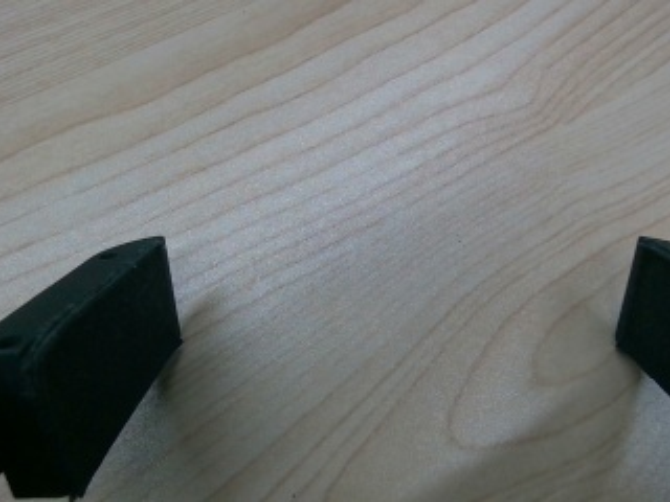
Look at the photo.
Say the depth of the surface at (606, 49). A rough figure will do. 0.13 m
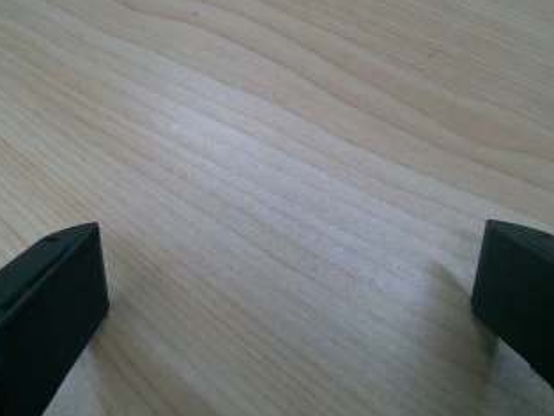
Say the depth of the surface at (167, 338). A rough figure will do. 0.09 m
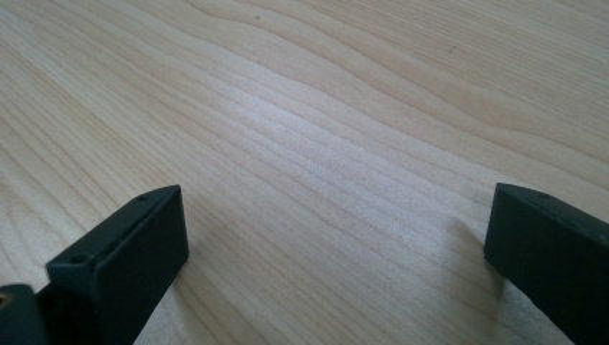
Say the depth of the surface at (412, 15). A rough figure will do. 0.15 m
